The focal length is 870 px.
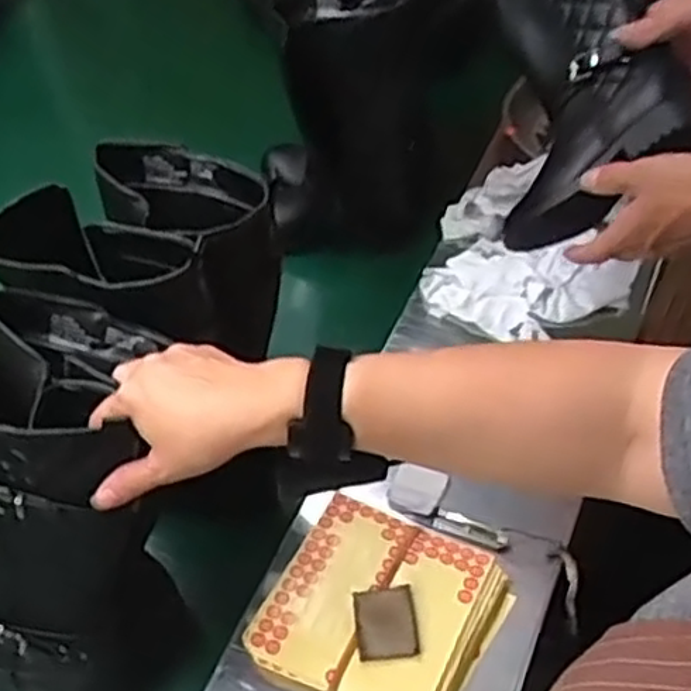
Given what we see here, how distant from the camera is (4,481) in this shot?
545 mm

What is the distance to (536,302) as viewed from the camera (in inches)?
38.81

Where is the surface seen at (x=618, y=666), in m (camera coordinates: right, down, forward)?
(0.096, 0.114, 0.299)

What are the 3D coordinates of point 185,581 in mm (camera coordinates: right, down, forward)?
(-145, 214, 756)

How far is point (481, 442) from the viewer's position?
1.564 feet

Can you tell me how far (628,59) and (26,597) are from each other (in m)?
0.69

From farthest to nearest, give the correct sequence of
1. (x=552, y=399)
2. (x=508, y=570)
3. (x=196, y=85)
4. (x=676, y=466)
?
(x=196, y=85) → (x=508, y=570) → (x=552, y=399) → (x=676, y=466)

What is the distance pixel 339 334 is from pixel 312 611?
0.45 meters

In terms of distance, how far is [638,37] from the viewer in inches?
31.50

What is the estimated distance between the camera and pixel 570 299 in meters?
1.00

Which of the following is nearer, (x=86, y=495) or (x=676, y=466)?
(x=676, y=466)

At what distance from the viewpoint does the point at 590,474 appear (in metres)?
0.47

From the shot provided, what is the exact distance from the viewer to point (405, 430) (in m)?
0.48

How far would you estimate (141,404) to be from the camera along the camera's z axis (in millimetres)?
512

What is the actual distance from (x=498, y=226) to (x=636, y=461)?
628 mm

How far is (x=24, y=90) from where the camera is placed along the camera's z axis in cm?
140.5

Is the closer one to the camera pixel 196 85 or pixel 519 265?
pixel 519 265

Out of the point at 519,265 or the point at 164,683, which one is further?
the point at 519,265

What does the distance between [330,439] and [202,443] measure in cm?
7.6

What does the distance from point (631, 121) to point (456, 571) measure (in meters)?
0.42

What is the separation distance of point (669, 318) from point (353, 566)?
0.76 metres

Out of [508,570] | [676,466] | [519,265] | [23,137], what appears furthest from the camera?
[23,137]

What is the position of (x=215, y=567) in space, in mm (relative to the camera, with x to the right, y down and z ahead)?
(-118, 201, 758)
